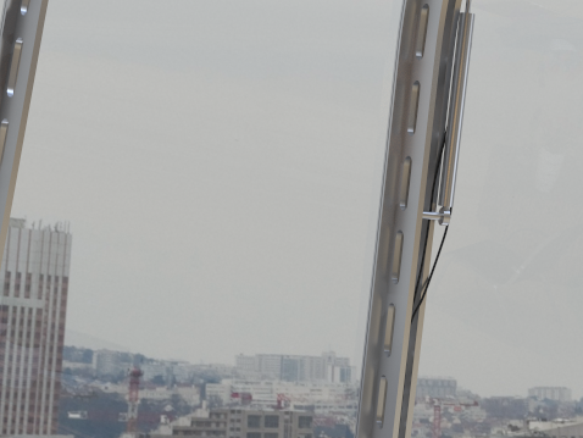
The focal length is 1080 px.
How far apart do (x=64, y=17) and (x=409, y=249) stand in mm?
1566

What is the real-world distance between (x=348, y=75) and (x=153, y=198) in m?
0.91

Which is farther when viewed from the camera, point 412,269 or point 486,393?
point 486,393

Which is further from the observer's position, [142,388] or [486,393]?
[486,393]

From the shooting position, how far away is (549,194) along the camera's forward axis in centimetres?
454

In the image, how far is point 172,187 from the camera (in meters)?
4.23

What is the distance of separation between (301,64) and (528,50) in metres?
0.96

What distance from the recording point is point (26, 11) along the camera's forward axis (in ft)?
13.1

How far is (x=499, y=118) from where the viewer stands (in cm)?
446

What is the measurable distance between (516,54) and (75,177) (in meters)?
1.85

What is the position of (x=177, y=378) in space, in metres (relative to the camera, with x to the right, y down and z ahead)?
(-0.45, 0.64, 4.32)

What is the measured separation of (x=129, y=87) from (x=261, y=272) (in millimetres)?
890

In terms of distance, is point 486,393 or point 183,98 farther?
point 486,393

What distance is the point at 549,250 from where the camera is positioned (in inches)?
180

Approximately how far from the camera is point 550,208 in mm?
4549

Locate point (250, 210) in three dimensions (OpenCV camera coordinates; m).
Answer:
(-0.16, -0.03, 4.30)

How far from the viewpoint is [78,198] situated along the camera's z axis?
4.17m

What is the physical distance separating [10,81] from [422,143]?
5.06 ft

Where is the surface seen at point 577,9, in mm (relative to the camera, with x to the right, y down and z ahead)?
(1181, -866, 4428)

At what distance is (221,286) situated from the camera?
431 centimetres

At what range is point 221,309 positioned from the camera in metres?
4.32
